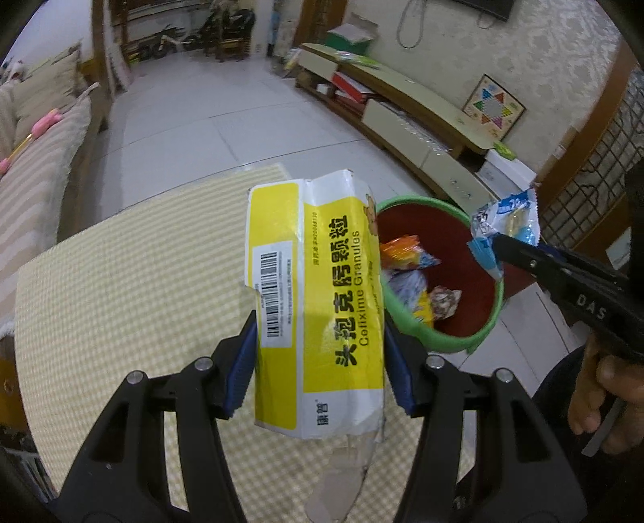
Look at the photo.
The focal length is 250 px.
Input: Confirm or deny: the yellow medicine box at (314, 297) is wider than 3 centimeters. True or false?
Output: true
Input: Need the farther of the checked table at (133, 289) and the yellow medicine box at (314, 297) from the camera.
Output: checked table
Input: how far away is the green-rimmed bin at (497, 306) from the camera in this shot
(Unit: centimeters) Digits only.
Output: 28.4
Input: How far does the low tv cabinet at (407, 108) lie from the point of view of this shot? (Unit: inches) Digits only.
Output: 41.7
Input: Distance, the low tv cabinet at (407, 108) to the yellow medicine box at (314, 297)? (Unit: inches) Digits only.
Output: 51.4
